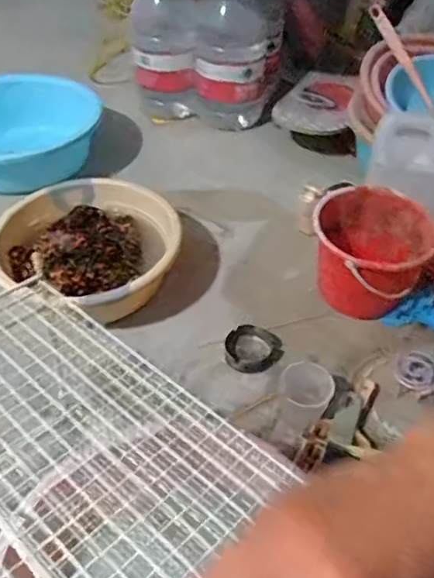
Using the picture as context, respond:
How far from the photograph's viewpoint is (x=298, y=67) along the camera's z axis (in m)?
1.587

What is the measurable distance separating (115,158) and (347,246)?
632 millimetres

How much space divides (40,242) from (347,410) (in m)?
0.594

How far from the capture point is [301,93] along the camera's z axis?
140.9 centimetres

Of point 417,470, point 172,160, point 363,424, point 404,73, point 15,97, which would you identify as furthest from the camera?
point 172,160

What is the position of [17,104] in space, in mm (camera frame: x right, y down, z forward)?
(-437, -406, 1294)

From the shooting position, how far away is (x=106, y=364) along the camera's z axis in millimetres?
412

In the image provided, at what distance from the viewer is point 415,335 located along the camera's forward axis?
1.028 m

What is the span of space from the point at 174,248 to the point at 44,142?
1.618 ft

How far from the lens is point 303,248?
1.163 metres

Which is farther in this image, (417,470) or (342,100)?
(342,100)

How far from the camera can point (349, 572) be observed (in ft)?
0.697

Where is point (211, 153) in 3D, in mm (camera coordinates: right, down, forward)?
(-12, -334, 1429)

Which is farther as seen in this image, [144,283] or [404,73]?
[404,73]

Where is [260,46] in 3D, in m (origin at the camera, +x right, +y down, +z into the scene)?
(0.108, -0.598, 1.415)

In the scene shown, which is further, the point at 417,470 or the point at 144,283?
the point at 144,283

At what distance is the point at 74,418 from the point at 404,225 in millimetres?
827

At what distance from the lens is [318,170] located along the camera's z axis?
1.362 metres

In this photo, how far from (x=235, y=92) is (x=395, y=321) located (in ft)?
2.253

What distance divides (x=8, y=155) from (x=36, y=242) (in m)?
0.333

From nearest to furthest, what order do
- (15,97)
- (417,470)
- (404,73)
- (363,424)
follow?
(417,470) → (363,424) → (404,73) → (15,97)

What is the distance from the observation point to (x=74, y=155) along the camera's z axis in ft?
4.355

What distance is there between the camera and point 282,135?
1363 millimetres
